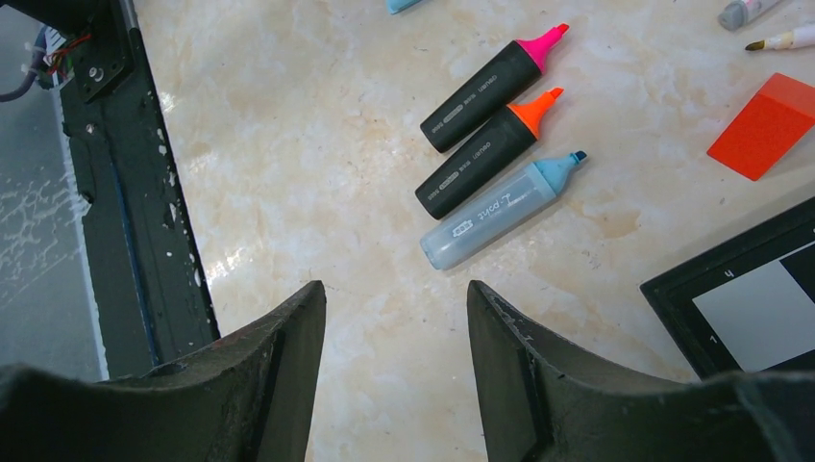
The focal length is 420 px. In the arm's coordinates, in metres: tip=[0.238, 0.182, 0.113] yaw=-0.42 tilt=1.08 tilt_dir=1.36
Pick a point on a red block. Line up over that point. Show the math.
Red block: at (774, 120)
Spot straight below the gripper: (464, 297)
Error right in the image ≈ 0.146 m
Error up in the image ≈ 0.074 m
Image right, in the arm's axes = (cos(yaw), sin(yaw)) = (cos(-0.42), sin(-0.42)) = (0.913, -0.408)
Image up, in the arm's axes = (-sin(yaw), cos(yaw)) = (0.408, 0.913)
Move = error right × image right + error up × image up = 0.146 × (0.913, -0.408) + 0.074 × (0.408, 0.913) = (0.163, 0.008) m
New position = tip + move = (0.238, 0.182) + (0.163, 0.008) = (0.401, 0.190) m
Distance to move = √(0.163² + 0.008²) = 0.163 m
Lined up before the move (within 0.02 m)? 0.163 ≥ 0.02, so no
